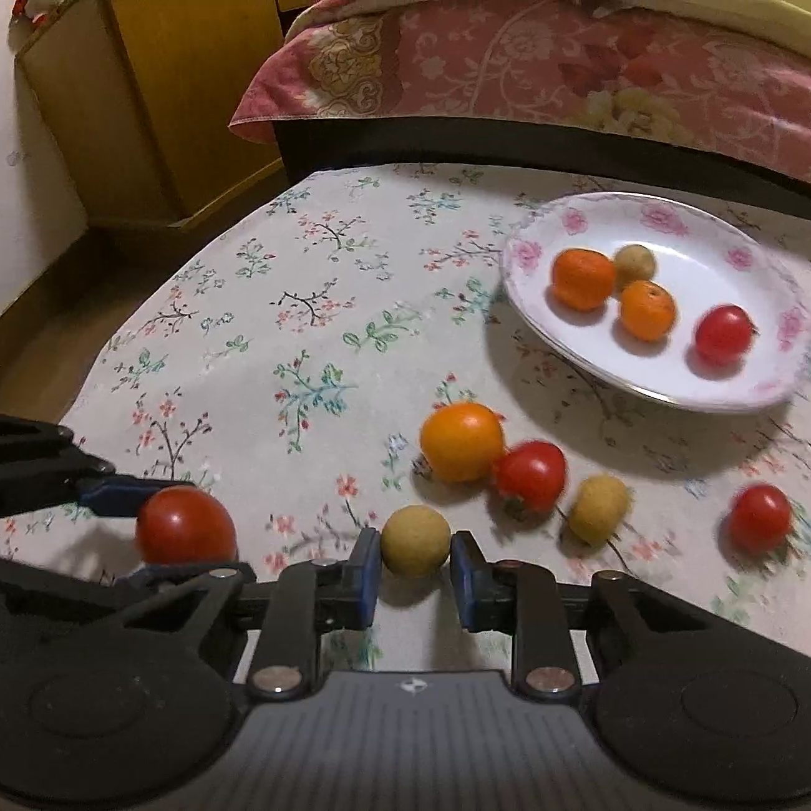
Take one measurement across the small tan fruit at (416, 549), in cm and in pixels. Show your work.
Actual size ≈ 2.3 cm
Edges: (416, 505), (416, 577)
Size in the image = 577 - 505 = 72 px
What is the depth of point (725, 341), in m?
0.189
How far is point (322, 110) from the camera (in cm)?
35.9
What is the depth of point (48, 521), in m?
0.207
